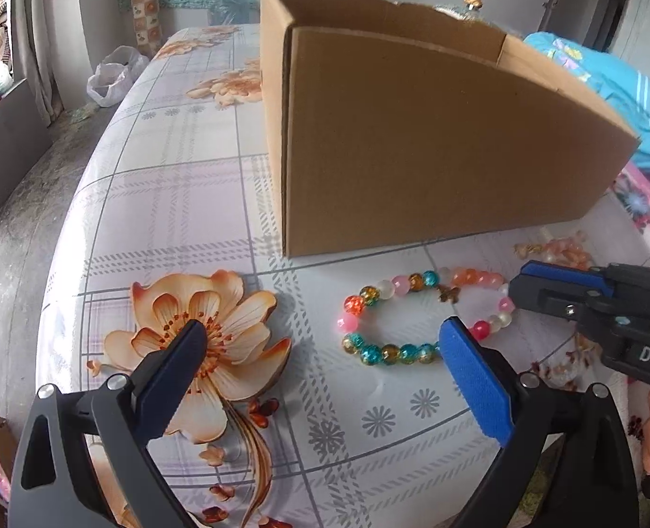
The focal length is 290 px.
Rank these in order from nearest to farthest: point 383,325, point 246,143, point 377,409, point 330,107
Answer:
1. point 330,107
2. point 377,409
3. point 383,325
4. point 246,143

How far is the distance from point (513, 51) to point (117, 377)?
44.5cm

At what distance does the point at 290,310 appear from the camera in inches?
5.53

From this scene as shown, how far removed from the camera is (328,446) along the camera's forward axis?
0.354 ft

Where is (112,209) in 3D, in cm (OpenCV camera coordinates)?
(-14.1, -3.3, 15.3)

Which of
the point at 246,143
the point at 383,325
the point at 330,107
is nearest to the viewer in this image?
the point at 330,107

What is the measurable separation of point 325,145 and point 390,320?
0.301 feet

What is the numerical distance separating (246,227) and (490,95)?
0.140 meters

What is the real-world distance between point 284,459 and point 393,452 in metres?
0.048

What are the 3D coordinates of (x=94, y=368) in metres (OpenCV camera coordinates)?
(-0.113, 0.054, 0.104)

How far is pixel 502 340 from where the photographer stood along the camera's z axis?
143 millimetres

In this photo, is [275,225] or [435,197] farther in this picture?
[275,225]

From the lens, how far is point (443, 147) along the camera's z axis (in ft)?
0.340

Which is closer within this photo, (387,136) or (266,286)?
(387,136)

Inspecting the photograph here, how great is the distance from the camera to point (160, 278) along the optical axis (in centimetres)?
13.6

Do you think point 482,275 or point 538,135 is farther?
point 482,275

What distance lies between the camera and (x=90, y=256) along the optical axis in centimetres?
13.3

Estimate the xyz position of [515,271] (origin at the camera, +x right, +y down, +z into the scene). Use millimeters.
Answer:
(131, 7, 171)

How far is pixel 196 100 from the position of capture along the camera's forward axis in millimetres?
237

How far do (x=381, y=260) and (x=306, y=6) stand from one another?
9.49 inches

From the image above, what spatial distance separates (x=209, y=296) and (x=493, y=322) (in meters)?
0.157

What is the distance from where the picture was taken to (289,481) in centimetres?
9.7

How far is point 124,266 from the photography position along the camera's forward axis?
135mm
